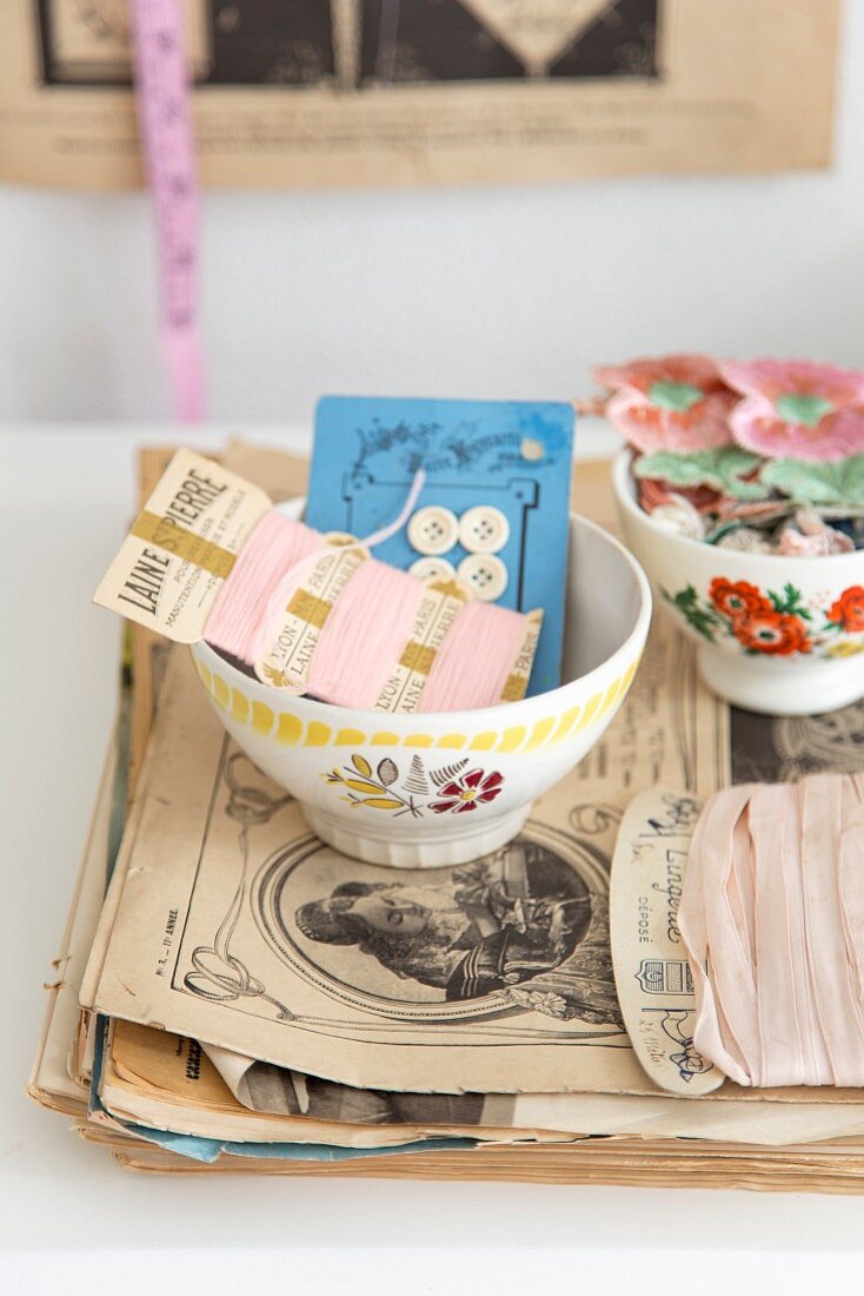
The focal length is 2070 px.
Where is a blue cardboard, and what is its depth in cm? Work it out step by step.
Position in the image: (456, 482)
Edges: (317, 410), (565, 549)
Size in pixels = √((565 - 317)² + (549 - 410)²) = 284 px
Actual size ≈ 8.8 cm
Distance = focal length · actual size / size in pixels = 2070 · 8.8 / 284 = 64.1 cm
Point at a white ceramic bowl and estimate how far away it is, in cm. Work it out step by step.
Position in the image: (449, 751)
Edges: (297, 798), (643, 646)
Size in pixels = √((643 - 297)² + (798 - 646)²) = 378 px
Actual size ≈ 10.1 cm
Distance = focal length · actual size / size in pixels = 2070 · 10.1 / 378 = 55.3 cm
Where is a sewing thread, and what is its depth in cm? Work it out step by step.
Position in the image: (360, 626)
Edges: (223, 584), (529, 673)
Size in pixels = √((529 - 223)² + (673 - 584)²) = 319 px
Actual size ≈ 9.2 cm
Distance = focal length · actual size / size in pixels = 2070 · 9.2 / 319 = 59.7 cm
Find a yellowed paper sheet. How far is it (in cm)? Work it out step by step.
Position in the image: (361, 984)
Edges: (98, 943), (724, 777)
Size in pixels = √((724 - 98)² + (943 - 777)²) = 648 px
Actual size ≈ 17.4 cm
Distance = focal length · actual size / size in pixels = 2070 · 17.4 / 648 = 55.6 cm
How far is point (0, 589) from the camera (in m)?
0.748
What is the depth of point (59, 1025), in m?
0.541
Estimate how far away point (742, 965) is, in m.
0.537
